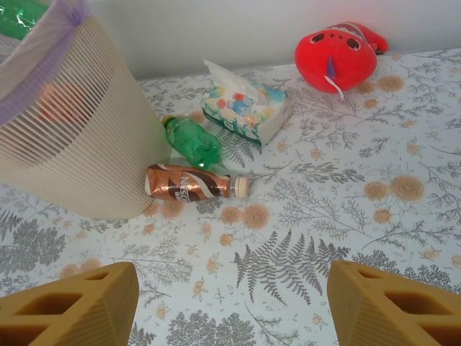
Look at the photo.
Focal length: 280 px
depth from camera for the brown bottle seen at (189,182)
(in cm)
43.3
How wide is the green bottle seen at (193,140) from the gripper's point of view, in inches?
2.4
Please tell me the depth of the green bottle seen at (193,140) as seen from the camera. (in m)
0.481
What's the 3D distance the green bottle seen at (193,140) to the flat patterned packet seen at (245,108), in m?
0.102
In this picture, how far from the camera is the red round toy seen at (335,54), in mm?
432
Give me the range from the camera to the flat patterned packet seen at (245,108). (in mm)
471
